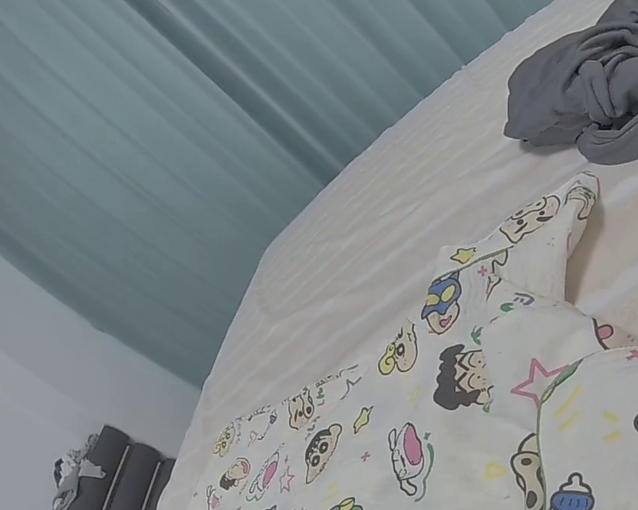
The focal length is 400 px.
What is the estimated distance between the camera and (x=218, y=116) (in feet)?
5.205

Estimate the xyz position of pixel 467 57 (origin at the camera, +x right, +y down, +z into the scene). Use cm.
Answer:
(46.5, -71.2, 127.8)

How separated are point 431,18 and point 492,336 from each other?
1.392 metres

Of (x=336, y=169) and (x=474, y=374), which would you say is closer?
(x=474, y=374)

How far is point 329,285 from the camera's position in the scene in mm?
583

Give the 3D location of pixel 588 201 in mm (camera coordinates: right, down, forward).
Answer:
(162, -39, 208)

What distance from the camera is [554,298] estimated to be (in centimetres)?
18.6

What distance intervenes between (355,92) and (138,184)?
102.0 cm

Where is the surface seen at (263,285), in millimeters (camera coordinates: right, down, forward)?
(-142, 74, 1050)

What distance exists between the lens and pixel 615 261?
0.603 feet

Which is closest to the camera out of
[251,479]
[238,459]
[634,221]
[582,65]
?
[634,221]

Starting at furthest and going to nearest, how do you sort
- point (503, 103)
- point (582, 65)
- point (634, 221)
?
point (503, 103) → point (582, 65) → point (634, 221)

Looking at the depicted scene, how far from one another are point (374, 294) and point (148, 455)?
2110mm

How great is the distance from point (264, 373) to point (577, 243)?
47.1cm

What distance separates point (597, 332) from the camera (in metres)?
0.142

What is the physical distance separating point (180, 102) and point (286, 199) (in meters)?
0.566

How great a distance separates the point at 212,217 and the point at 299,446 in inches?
62.64

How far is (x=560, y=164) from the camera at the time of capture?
0.976 ft

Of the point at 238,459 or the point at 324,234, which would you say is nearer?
the point at 238,459

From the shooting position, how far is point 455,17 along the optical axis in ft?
4.021

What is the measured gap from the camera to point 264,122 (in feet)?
5.129

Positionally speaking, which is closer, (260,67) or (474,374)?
(474,374)

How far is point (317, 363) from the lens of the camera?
439 mm
